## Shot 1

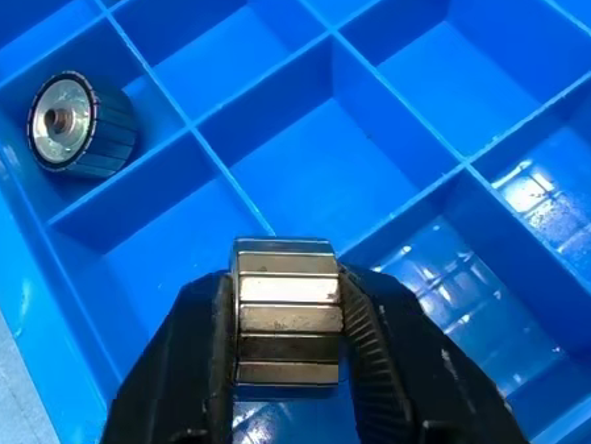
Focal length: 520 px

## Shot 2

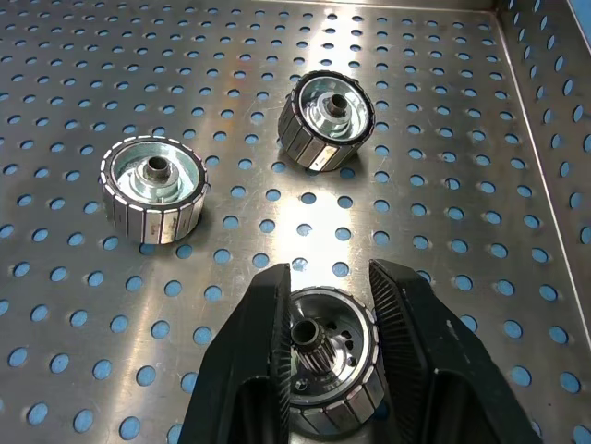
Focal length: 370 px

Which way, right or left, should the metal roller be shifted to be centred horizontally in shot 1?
right
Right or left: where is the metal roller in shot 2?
left
